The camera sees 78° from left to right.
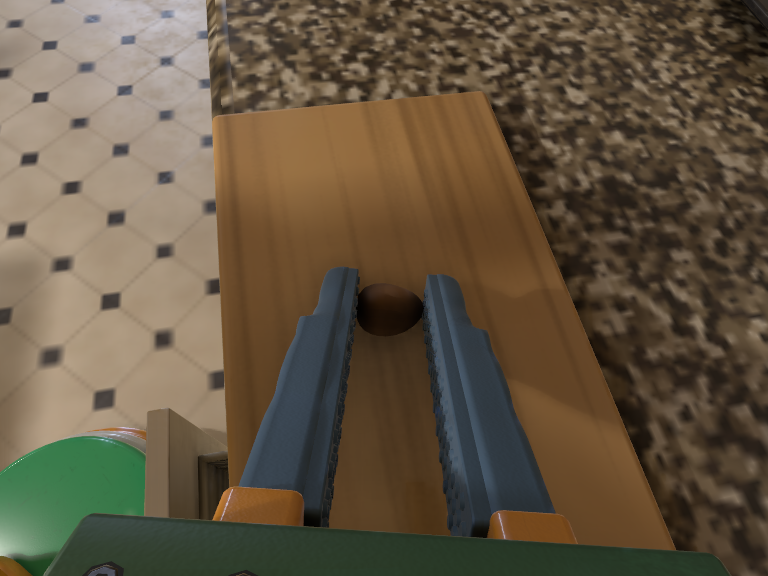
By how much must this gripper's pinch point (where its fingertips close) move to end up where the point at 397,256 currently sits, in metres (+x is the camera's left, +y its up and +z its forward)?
(-0.003, 0.015, 0.027)

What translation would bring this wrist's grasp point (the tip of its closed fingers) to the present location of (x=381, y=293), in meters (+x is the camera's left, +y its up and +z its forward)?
(0.003, 0.000, -0.014)

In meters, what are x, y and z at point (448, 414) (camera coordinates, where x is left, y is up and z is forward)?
(-0.014, -0.028, 0.103)

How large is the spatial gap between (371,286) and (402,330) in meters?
0.018

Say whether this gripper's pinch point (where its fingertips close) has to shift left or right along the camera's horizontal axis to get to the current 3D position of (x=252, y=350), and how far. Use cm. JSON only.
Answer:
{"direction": "left", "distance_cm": 5.1}

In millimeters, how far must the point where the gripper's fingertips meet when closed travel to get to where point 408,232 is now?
42

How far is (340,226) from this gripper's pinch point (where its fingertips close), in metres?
0.048

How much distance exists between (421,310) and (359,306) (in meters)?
0.022

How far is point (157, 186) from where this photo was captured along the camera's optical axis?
4.391 ft

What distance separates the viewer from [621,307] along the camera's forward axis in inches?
8.14

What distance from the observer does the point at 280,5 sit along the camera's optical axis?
0.950ft

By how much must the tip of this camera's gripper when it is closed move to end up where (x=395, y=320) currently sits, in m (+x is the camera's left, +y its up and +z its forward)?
(-0.001, -0.009, -0.013)

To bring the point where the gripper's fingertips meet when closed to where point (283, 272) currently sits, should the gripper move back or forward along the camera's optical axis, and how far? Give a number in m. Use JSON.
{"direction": "forward", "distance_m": 0.021}

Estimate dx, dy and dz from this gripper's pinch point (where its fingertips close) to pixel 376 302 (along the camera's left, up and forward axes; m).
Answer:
(0.005, -0.003, -0.015)

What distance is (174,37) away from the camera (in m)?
1.632

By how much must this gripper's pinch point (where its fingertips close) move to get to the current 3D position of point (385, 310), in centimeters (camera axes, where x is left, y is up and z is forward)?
(0.2, -0.6, -1.5)

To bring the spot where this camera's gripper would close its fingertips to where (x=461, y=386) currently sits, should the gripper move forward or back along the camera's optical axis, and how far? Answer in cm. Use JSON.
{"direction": "back", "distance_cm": 6.2}

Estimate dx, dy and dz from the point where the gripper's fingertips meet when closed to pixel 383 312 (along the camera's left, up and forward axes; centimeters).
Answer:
(0.3, -0.6, -1.5)

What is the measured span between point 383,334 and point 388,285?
0.055ft

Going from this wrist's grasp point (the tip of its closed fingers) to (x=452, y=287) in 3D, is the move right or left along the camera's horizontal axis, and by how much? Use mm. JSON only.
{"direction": "right", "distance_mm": 20}
